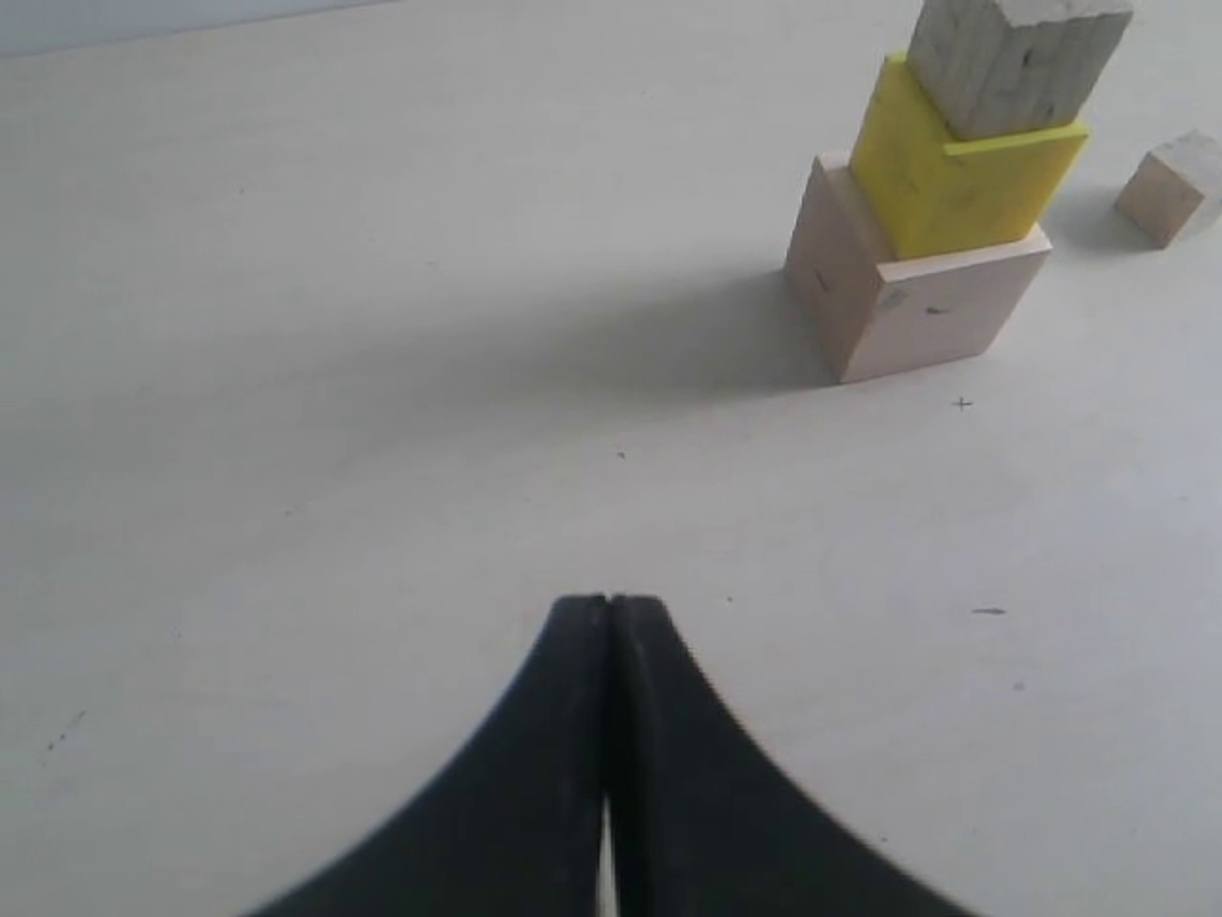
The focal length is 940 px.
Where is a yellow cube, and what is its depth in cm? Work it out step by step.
Location: (944, 195)
Endpoints: (858, 139), (1044, 211)
Size in the image = √((1044 − 858)² + (211 − 139)²) = 199 px
Physical size ≈ 8.2 cm
Depth = focal length × physical size / size in the image = 940 × 8.2 / 199 = 38.7 cm
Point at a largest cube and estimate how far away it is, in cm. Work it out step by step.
Location: (888, 316)
Endpoints: (788, 249), (1002, 326)
Size in the image = √((1002 − 788)² + (326 − 249)²) = 227 px
Physical size ≈ 10.9 cm
Depth = focal length × physical size / size in the image = 940 × 10.9 / 227 = 45.1 cm
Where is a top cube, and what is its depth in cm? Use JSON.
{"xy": [1003, 67], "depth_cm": 33.1}
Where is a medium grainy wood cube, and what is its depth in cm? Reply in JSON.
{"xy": [1173, 195], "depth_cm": 50.0}
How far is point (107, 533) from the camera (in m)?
0.414
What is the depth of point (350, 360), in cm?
46.5
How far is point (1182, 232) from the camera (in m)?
0.509
